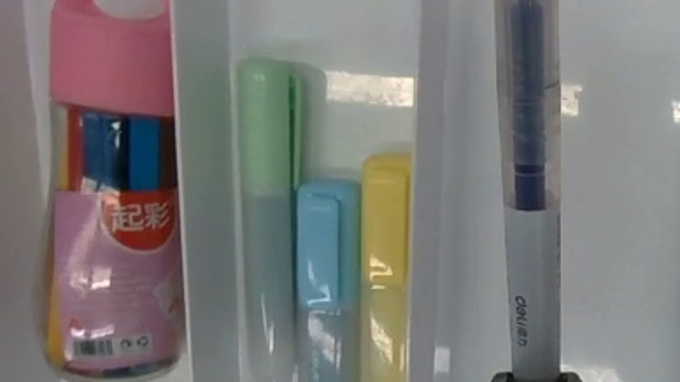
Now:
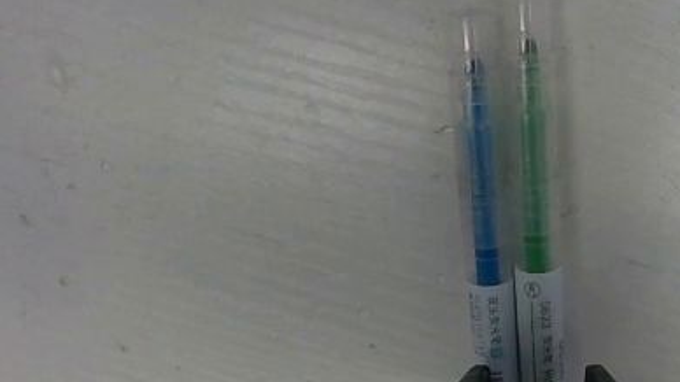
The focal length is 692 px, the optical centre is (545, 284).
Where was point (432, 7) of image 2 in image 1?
out of view
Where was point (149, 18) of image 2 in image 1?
out of view
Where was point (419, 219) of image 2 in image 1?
out of view
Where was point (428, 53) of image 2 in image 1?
out of view
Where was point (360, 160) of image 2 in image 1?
out of view
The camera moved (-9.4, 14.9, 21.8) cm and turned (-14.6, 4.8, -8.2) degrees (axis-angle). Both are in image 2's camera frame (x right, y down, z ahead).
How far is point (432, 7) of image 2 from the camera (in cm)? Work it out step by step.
In image 1: out of view, so can't triangulate
Depth ≈ 12.5 cm
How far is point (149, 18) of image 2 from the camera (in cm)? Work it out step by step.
In image 1: out of view, so can't triangulate
Depth ≈ 12.9 cm
